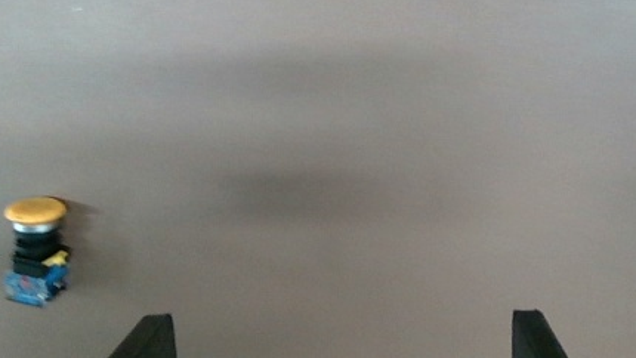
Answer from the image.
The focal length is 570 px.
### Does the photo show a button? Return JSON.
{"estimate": true}

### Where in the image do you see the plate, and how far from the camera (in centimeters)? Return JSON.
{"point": null, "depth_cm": null}

